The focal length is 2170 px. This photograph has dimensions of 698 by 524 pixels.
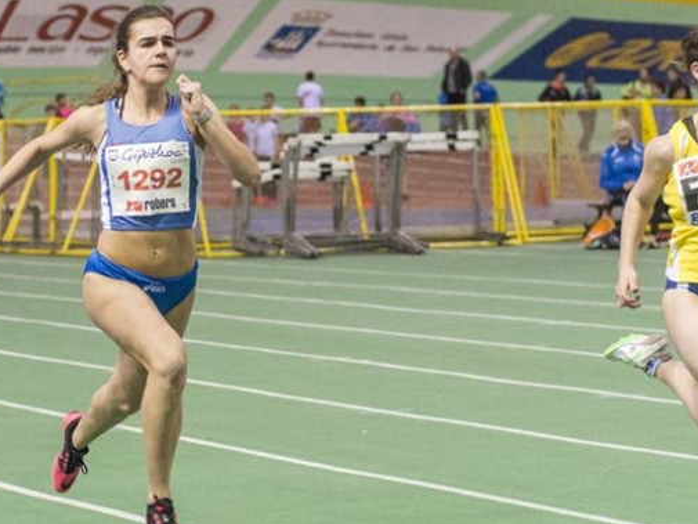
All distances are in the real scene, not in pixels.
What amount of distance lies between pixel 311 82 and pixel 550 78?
7547mm

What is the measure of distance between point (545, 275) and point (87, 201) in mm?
7564

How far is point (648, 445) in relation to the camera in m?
11.6

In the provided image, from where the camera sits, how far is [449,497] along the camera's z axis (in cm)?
1018

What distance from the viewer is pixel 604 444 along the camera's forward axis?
38.4 feet

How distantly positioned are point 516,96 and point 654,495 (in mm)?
35343

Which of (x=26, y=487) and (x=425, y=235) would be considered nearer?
(x=26, y=487)

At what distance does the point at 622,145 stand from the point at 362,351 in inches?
434

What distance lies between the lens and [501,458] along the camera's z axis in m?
11.3

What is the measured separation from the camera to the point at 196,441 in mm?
12004

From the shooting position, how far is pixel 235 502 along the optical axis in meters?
10.1

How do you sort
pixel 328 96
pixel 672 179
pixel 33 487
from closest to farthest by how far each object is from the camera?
pixel 672 179 → pixel 33 487 → pixel 328 96

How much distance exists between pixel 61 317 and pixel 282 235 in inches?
284

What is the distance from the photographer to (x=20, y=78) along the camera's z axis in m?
45.4

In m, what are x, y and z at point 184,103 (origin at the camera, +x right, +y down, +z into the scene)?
(-0.67, -0.64, 8.78)

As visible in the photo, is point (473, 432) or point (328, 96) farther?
point (328, 96)

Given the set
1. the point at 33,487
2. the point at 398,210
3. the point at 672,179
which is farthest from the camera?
the point at 398,210

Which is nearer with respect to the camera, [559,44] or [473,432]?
[473,432]

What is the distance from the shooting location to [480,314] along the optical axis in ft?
62.0

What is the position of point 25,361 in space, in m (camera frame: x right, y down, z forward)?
(-2.38, 0.74, 15.98)

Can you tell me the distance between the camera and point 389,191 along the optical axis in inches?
1084

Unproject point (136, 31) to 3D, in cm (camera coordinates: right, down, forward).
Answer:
(-88, -95, 893)

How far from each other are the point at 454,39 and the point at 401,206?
19.0 metres
